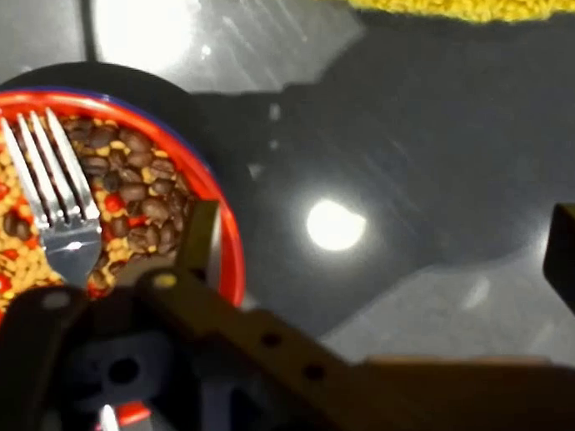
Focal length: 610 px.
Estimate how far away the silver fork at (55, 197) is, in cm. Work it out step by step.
Physical size ≈ 2.6 cm
Edge pixels: (30, 207), (89, 186)
Size in the image = √((89 − 30)² + (207 − 186)²) = 63 px
Distance = focal length × physical size / size in the image = 610 × 2.6 / 63 = 25.2 cm
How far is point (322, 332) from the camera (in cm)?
29.8
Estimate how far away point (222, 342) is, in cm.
9.1
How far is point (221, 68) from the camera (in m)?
0.26
